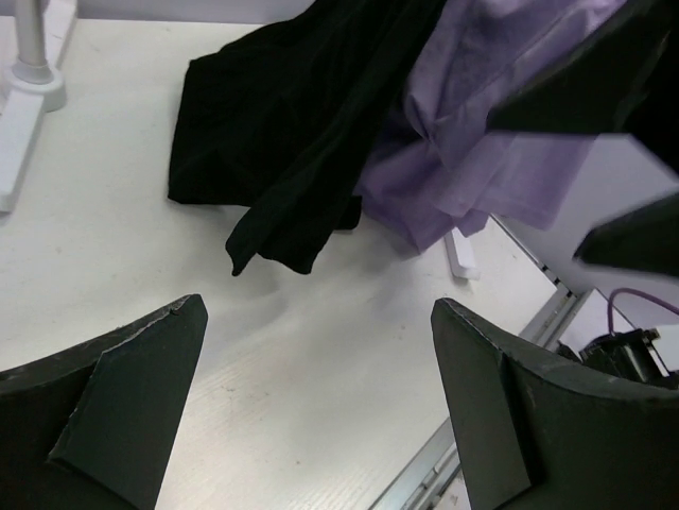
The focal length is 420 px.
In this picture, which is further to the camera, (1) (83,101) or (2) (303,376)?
(1) (83,101)

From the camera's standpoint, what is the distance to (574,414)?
0.061m

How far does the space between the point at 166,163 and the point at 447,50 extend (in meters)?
0.345

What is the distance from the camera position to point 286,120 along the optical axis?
42.6 cm

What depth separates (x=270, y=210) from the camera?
31.9 centimetres

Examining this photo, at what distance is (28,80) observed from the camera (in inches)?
17.22

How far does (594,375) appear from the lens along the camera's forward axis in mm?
80

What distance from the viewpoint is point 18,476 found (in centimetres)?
6.6

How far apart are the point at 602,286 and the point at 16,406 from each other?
833 mm

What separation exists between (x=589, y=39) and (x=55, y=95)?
50.9 centimetres

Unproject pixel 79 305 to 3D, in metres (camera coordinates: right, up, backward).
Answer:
(-0.221, -0.041, -0.361)

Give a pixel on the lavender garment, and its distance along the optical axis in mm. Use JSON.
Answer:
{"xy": [477, 137], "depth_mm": 364}

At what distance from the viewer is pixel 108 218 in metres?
0.420

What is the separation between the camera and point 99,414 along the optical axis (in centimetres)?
8.4

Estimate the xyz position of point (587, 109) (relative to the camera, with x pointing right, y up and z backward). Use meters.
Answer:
(0.117, 0.068, -0.188)

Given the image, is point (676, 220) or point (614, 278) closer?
point (676, 220)

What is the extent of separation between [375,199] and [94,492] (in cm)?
51.4

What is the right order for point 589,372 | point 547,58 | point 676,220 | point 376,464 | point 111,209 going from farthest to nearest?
point 111,209 > point 376,464 > point 547,58 > point 676,220 > point 589,372
